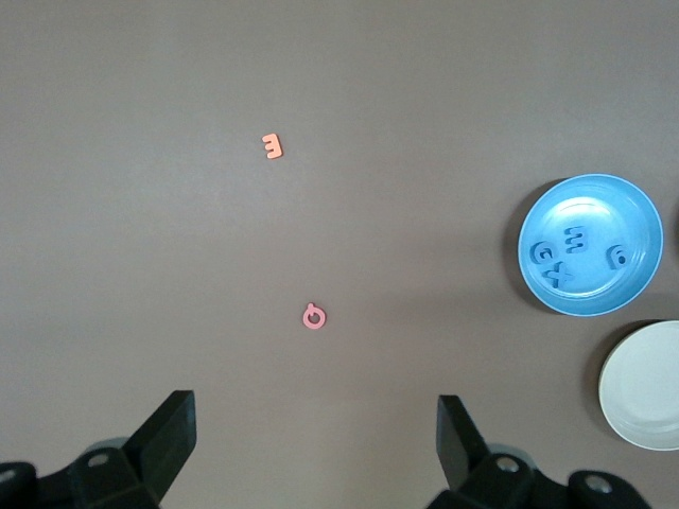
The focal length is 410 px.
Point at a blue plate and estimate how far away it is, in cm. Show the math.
Pixel: (590, 239)
Opposite edges: (590, 174), (590, 315)
Size in pixels = 315 - 174 = 141 px
True size ≈ 19.9 cm
Depth = focal length × true size / size in pixels = 410 × 19.9 / 141 = 57.9 cm
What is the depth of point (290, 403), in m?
0.63
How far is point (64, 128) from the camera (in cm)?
58.3
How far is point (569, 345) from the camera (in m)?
0.61
